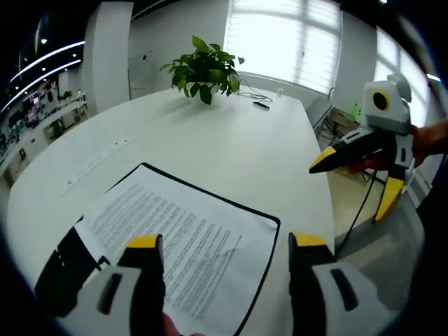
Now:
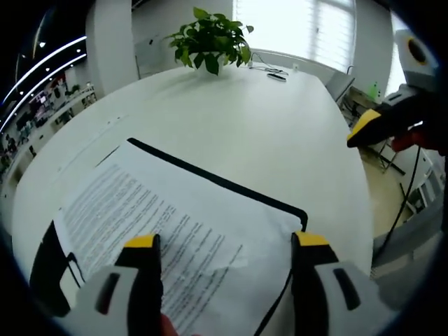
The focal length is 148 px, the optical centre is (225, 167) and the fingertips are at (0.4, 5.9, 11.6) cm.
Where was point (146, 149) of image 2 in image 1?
[160, 172]
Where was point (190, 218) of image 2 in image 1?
[206, 221]
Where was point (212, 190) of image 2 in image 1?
[215, 204]
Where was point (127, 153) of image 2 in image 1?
[145, 175]
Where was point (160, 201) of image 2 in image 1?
[183, 210]
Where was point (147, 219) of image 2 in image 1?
[174, 223]
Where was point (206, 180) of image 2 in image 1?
[210, 197]
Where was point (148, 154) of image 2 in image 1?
[162, 176]
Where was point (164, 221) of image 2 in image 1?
[188, 223]
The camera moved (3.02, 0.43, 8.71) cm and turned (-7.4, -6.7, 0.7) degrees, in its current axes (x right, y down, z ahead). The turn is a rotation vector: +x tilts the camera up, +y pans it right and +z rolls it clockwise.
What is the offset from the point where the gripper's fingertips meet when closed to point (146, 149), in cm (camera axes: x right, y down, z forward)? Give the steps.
Same point in image 1: (160, 172)
Lens distortion: too large to triangulate
Depth by eye ≈ 21.9 cm
Right of the camera ≈ -13.1 cm
Down from the camera ≈ -3.1 cm
From the fingertips = (right, down, depth) - fingertips = (-13.1, -3.1, 21.9) - (0.4, 5.9, 11.6) = (-13.5, -9.0, 10.3) cm
Between the fingers? no
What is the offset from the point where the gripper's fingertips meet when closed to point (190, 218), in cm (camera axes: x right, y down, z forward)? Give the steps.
Same point in image 1: (206, 221)
Lens distortion: small
Corrected for the turn = (206, 221) rotated by (7.4, 6.7, -0.7) degrees = (224, 200)
Disparity in x = 224 - 190 = 34 px
Pixels from centre = 224 - 225 = -1 px
Depth = (focal length · move right - pixels from centre · move ahead) / disparity = (148 · 3.02 - (-1) · 8.71) / 34 = (446.96 - (-8.71)) / 34 = 455.67 / 34 = 13.4 cm
Right of the camera ≈ -3.4 cm
Down from the camera ≈ 4.9 cm
From the fingertips = (right, down, depth) - fingertips = (-3.4, 4.9, 13.4) - (0.4, 5.9, 11.6) = (-3.8, -1.0, 1.8) cm
Between the fingers? no
